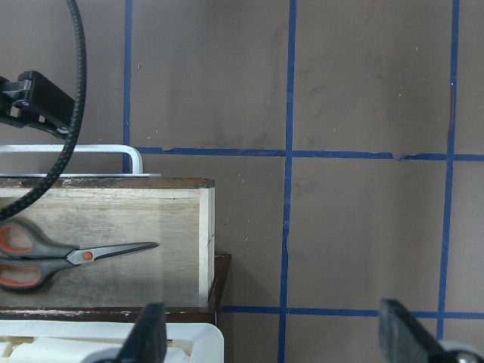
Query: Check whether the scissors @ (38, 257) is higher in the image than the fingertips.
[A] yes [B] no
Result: [A]
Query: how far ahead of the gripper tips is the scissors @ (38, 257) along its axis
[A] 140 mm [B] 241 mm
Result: [B]
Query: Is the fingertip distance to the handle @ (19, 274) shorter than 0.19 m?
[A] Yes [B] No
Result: [B]
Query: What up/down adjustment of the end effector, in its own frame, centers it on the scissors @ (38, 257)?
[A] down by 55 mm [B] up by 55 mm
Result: [A]
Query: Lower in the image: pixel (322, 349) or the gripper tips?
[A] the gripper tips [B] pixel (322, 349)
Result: [B]
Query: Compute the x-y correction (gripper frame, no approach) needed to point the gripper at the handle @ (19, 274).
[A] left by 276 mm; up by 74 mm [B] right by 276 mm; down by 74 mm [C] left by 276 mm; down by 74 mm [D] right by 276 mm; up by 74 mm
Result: [C]
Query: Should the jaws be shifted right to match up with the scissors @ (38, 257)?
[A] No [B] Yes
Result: [A]
